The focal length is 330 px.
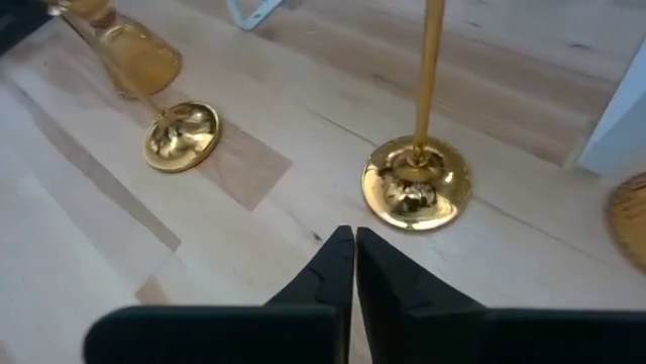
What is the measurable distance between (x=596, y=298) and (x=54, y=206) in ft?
1.200

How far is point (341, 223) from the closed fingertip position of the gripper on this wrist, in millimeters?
96

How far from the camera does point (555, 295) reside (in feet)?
0.541

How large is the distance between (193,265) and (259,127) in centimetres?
11.1

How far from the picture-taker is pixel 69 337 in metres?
0.205

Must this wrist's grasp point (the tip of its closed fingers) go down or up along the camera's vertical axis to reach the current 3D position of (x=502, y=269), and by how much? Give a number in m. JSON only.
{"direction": "down", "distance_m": 0.027}

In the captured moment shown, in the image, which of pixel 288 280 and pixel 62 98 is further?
pixel 62 98

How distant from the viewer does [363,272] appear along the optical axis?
8.4 cm

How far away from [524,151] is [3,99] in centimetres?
48.4

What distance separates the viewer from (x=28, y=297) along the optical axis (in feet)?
0.735

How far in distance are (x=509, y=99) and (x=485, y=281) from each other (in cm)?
12.8

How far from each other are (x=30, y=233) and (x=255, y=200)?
183 mm

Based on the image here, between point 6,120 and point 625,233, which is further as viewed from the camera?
point 6,120

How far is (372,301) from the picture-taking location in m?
0.078

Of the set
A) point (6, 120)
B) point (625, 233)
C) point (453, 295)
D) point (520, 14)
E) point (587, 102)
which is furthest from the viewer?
point (6, 120)

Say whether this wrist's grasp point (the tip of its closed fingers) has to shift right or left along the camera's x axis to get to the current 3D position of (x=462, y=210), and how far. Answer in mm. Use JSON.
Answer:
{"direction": "right", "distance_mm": 72}

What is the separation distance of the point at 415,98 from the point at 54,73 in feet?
1.224

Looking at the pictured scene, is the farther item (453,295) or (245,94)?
(245,94)

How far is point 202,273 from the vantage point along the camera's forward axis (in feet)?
0.682

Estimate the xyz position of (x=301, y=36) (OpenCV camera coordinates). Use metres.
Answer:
(-0.021, -0.133, 0.294)

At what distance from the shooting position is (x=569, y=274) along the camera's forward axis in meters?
0.168

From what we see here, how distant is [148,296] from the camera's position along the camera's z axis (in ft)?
0.680

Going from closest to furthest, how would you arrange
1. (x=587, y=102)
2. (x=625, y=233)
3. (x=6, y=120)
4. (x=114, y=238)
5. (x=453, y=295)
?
(x=453, y=295) → (x=625, y=233) → (x=587, y=102) → (x=114, y=238) → (x=6, y=120)

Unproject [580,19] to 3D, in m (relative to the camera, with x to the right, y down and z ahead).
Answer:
(0.193, -0.123, 0.244)

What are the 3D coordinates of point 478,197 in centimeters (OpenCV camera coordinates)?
(9.3, 0.8, 19.6)

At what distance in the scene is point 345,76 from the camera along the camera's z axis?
262 mm

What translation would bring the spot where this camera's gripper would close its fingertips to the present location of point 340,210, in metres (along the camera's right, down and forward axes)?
(0.000, -0.002, 0.100)
